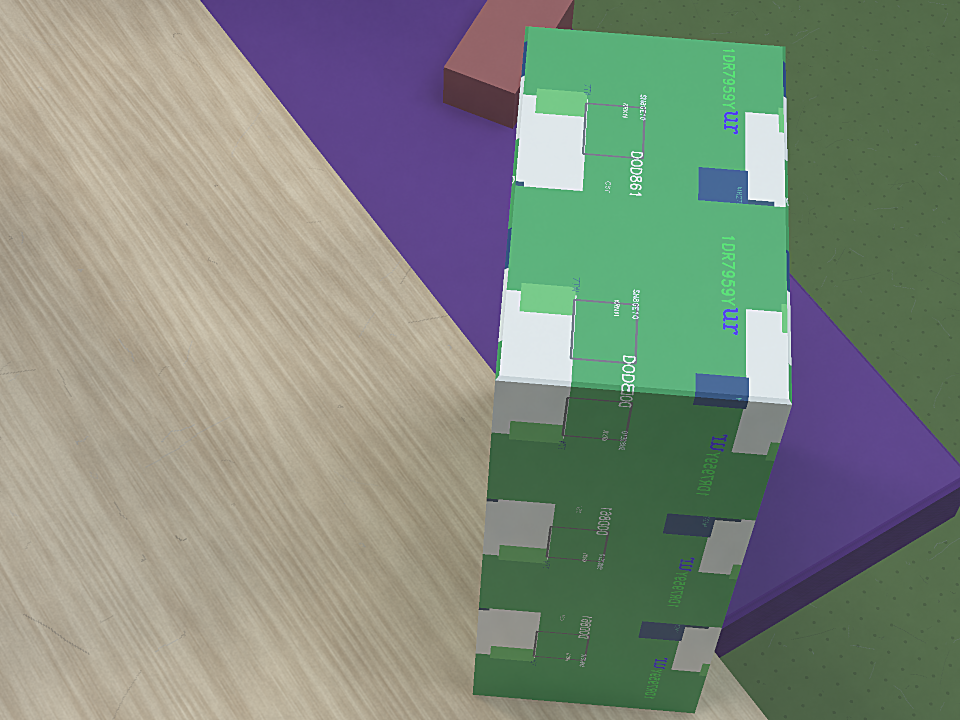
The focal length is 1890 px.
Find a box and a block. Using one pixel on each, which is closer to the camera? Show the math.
Box: at (633, 364), depth ≈ 39.4 cm
Block: at (498, 56), depth ≈ 63.8 cm
Depths: 39.4 < 63.8
Closer: box
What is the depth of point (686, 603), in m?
0.47
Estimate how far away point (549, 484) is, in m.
0.42
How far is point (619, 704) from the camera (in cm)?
52.2
